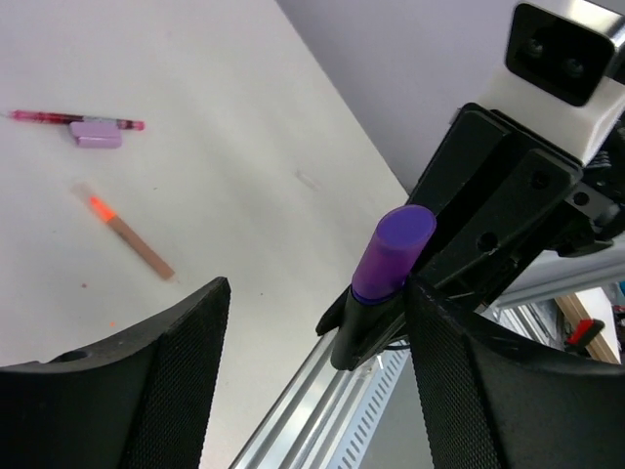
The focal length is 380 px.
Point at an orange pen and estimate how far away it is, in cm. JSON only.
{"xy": [94, 202], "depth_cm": 34.8}
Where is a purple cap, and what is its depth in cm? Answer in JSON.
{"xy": [402, 234], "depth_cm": 12.4}
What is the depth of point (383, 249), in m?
0.126
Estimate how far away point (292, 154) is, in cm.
56.4
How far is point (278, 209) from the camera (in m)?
0.504
